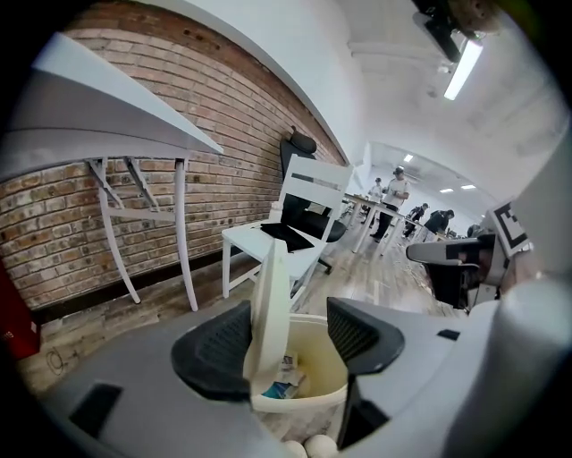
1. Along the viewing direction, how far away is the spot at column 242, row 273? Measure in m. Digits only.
0.909
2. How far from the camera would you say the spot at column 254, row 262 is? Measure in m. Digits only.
1.055
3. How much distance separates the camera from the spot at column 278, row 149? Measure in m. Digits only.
1.020
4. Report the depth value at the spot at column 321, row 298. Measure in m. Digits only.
0.878
